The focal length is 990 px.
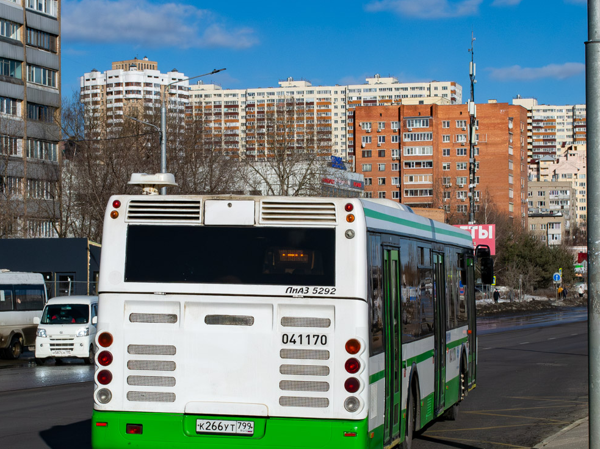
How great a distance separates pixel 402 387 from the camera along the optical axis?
33.2 ft

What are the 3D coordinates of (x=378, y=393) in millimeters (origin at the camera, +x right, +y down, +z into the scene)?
(699, 1515, 8880)

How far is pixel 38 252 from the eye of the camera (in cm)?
4373

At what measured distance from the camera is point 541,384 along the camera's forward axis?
67.5 ft

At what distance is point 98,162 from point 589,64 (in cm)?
5202

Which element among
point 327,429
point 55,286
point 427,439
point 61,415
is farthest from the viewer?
point 55,286

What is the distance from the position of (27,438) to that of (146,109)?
51716 mm

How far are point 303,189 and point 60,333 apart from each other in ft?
151

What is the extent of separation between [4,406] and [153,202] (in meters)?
8.63

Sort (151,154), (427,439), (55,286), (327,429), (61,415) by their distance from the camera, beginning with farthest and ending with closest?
1. (151,154)
2. (55,286)
3. (61,415)
4. (427,439)
5. (327,429)

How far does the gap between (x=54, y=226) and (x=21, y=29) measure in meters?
19.4

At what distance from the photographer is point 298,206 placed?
28.9ft

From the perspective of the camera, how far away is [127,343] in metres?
8.69

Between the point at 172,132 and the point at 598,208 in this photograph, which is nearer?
the point at 598,208

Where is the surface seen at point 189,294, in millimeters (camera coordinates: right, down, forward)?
(-969, 615, 8661)

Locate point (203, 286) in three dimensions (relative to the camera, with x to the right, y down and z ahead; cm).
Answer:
(-85, 55, 866)

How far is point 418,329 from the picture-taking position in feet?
36.6

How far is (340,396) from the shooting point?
8.35 metres

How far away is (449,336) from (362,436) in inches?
207

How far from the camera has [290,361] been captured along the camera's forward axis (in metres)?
8.45

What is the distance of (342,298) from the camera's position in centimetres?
846

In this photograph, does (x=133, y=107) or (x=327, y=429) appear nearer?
(x=327, y=429)

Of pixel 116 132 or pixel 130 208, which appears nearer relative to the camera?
pixel 130 208
